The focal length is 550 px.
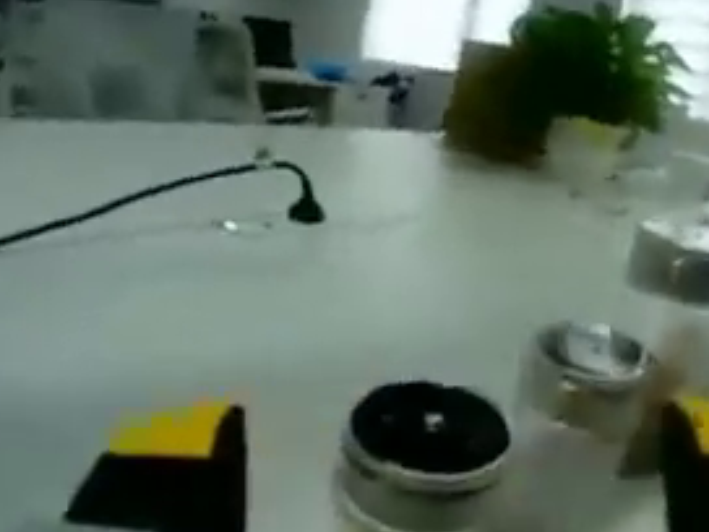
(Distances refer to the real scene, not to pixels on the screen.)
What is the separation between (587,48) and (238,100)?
1450 millimetres

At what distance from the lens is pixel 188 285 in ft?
1.27

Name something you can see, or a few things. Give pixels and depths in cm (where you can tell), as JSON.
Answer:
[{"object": "shorter jar", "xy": [585, 379], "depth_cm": 16.5}, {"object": "taller jar", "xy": [686, 290], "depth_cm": 19.9}, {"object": "seasoning bottle", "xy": [423, 496], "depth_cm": 12.2}, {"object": "black cable", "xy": [29, 236]}]

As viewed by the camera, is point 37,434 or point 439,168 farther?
point 439,168

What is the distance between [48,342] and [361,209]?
416mm

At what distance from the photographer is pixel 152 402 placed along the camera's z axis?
0.849ft

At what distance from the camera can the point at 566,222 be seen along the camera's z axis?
27.89 inches

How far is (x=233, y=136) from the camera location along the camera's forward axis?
0.98m

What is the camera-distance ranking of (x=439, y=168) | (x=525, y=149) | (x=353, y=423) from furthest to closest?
1. (x=525, y=149)
2. (x=439, y=168)
3. (x=353, y=423)

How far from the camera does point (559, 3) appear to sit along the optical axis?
2659 millimetres

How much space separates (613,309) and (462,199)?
0.35 metres

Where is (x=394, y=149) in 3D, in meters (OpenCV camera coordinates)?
(0.081, -0.235, 1.088)

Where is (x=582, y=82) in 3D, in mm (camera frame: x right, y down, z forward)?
(424, -340, 914)

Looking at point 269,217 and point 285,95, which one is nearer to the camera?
point 269,217

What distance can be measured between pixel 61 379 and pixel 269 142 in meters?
0.78

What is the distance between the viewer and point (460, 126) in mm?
1125

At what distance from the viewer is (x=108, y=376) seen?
0.886 ft

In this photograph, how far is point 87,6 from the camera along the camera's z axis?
1169mm
